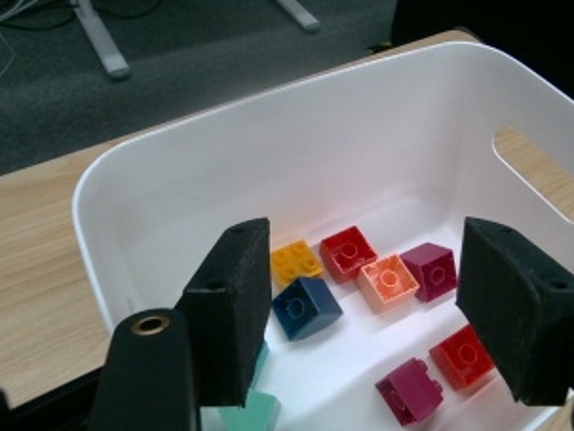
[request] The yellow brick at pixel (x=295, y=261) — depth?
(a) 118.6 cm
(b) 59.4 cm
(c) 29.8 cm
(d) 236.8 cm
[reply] (c)
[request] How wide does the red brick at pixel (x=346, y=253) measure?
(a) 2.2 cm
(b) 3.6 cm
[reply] (b)
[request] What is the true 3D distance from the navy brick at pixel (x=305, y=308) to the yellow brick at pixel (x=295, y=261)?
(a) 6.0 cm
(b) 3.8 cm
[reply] (b)
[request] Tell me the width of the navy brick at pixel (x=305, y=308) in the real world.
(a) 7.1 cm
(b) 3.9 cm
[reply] (b)
